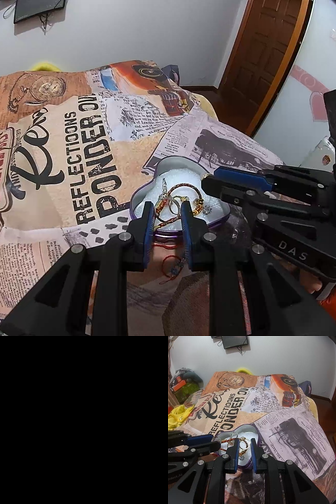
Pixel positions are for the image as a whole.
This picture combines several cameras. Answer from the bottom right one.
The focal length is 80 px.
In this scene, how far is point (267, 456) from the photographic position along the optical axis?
79 millimetres

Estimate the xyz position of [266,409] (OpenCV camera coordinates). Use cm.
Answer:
(5.3, -3.8, 28.0)

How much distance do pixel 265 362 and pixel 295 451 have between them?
4.432 feet

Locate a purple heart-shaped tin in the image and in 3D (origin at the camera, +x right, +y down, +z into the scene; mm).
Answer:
[246, 427], at (-13, 18, 183)

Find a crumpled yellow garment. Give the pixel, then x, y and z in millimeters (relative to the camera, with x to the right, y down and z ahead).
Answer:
[175, 416], at (-582, -33, 396)

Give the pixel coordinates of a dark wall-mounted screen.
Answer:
[234, 341]

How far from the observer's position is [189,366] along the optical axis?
1010 millimetres

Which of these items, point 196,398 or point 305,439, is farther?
point 196,398

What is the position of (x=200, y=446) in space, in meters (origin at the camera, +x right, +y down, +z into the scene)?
(-0.073, 0.038, 0.093)

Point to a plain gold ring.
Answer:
(242, 446)

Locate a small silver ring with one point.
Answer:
(215, 439)

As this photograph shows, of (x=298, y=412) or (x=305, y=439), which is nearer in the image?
(x=305, y=439)

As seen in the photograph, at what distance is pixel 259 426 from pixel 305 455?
142mm

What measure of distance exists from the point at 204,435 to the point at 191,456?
0.192 feet

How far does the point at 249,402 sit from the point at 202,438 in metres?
0.212

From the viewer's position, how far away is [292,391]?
18.25 inches

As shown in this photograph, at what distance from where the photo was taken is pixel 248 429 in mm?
182

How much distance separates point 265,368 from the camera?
112.4cm

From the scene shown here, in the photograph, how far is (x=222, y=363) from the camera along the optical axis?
42.81 inches

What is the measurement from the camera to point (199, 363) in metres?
1.022

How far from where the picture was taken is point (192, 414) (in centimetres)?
25.5

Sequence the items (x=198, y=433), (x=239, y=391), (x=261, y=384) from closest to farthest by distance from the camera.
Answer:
1. (x=198, y=433)
2. (x=239, y=391)
3. (x=261, y=384)
